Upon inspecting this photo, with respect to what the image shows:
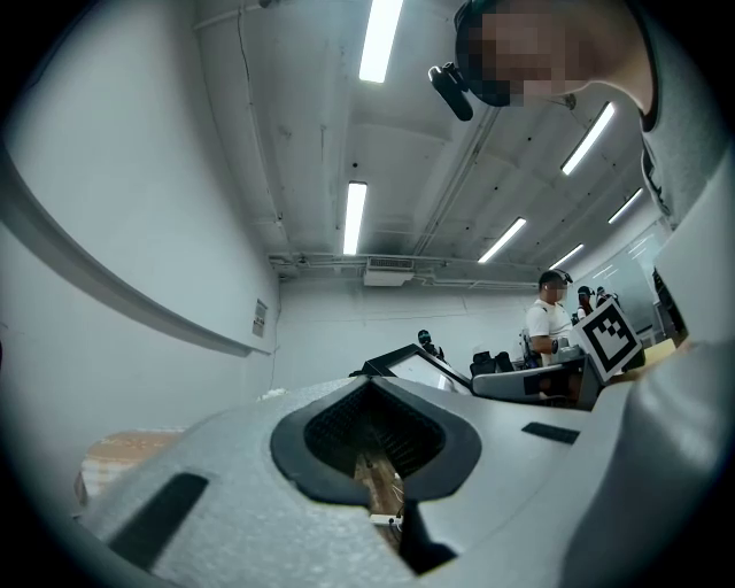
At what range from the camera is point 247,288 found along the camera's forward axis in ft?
7.020

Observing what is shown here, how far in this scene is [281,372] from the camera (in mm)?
2842

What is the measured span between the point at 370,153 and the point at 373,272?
201.5 centimetres

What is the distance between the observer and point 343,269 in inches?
155.88

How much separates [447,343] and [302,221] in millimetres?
3805

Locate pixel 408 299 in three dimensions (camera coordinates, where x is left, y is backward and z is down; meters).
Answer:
(-0.932, -3.932, 0.181)

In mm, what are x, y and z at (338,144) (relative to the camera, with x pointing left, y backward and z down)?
(345, -1634, -1710)

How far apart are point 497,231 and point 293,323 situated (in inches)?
201.07

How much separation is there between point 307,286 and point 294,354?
1.456 m

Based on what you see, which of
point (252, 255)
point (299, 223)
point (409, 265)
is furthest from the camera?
point (409, 265)

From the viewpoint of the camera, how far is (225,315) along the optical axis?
5.280ft

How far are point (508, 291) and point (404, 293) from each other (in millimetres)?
3639

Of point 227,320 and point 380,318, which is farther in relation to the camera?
point 380,318

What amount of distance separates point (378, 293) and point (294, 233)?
2.136m

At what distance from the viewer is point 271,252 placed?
2.776m

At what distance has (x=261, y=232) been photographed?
2442mm

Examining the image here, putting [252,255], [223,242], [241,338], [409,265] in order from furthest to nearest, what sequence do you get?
[409,265]
[252,255]
[241,338]
[223,242]

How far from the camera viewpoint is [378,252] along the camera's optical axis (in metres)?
3.756

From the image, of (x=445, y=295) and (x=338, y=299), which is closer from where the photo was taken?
(x=338, y=299)

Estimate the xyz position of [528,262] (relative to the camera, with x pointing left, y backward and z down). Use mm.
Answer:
(-5461, -4587, -985)

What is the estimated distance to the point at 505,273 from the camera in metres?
4.538

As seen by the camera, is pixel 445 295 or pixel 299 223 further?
pixel 445 295

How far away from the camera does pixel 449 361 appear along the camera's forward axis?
3.438 metres
